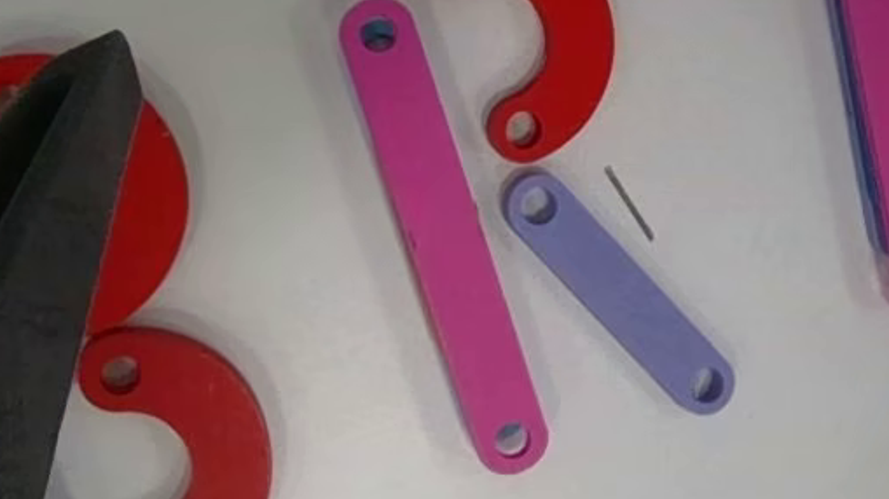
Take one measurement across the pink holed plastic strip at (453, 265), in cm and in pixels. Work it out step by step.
True size ~ 13.2 cm
Edges: (365, 1), (521, 469)
Size in pixels = sqrt((521 - 365)**2 + (469 - 1)**2) = 493 px
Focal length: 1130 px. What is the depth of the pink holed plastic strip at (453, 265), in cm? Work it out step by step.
Depth = focal length * true size / size in pixels = 1130 * 13.2 / 493 = 30.3 cm
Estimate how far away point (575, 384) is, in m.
0.314
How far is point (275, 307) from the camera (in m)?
0.294
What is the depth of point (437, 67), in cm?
30.4
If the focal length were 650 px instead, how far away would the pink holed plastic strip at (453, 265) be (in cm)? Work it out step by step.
Depth = focal length * true size / size in pixels = 650 * 13.2 / 493 = 17.4 cm
